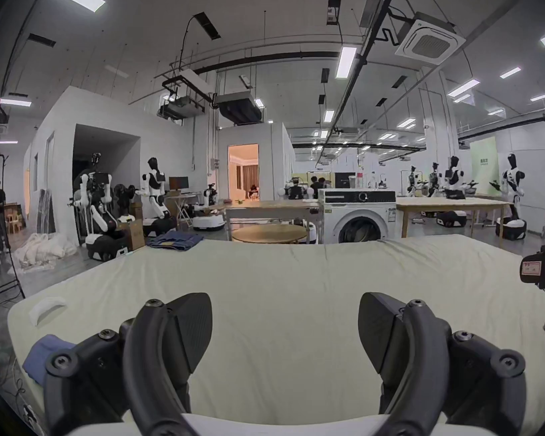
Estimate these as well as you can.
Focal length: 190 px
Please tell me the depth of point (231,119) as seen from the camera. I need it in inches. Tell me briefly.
The distance from the camera to point (231,119) is 215 in.
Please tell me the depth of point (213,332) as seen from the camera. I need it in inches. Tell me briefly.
The distance from the camera to point (213,332) is 14 in.
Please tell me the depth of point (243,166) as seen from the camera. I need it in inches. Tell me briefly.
The distance from the camera to point (243,166) is 280 in.
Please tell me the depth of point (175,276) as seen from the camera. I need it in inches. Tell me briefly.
The distance from the camera to point (175,276) is 24 in.
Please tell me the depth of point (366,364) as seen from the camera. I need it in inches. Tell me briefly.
The distance from the camera to point (366,364) is 10 in.
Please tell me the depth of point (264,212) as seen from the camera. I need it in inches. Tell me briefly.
The distance from the camera to point (264,212) is 62 in.
